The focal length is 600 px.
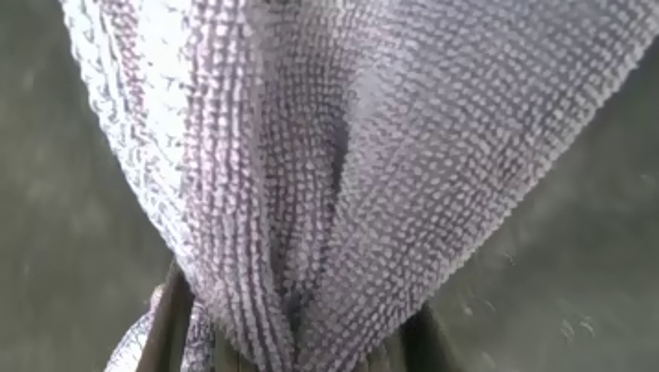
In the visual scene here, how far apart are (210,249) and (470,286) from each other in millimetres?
100

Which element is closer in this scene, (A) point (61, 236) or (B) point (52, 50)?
(B) point (52, 50)

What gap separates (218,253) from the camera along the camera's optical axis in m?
0.09

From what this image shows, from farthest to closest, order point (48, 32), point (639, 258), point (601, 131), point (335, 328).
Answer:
point (639, 258), point (601, 131), point (48, 32), point (335, 328)

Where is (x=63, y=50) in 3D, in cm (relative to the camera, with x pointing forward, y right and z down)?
(12.7, -5.9, -3.0)

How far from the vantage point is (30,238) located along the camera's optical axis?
153 millimetres

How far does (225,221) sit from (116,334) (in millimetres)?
105

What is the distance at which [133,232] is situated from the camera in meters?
0.15

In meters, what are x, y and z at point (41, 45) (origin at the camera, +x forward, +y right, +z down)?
(0.127, -0.064, -0.032)

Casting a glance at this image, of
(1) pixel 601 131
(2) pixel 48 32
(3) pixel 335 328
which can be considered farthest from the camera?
(1) pixel 601 131

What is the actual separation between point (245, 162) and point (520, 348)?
0.13 meters

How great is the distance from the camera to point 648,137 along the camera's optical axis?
150 mm

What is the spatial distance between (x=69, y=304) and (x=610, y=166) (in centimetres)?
14.8

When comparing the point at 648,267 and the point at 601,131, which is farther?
the point at 648,267

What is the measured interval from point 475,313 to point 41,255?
0.12 metres

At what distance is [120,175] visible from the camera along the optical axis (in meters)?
0.14

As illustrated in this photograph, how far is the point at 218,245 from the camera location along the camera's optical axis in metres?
0.09

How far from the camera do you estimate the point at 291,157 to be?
0.10m

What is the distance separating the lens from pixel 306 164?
0.10 metres

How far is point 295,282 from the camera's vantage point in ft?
0.31

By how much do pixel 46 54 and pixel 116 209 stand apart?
0.04 metres

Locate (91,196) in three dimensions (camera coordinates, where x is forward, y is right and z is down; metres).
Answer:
(0.147, -0.061, 0.002)

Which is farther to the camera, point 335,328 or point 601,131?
point 601,131
